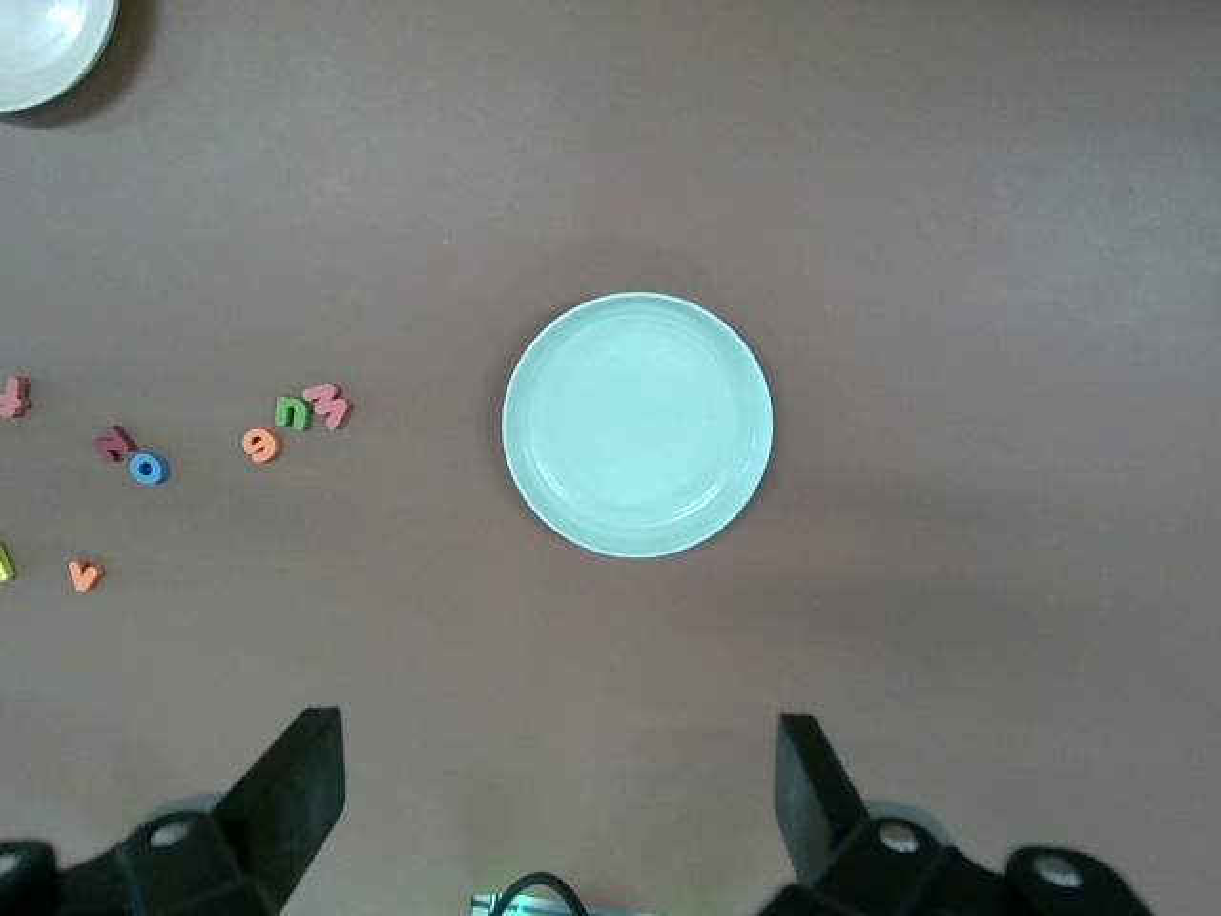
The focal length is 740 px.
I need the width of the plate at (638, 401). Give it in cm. I'd estimate 19.7 cm.
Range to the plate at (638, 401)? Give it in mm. Around 557 mm.
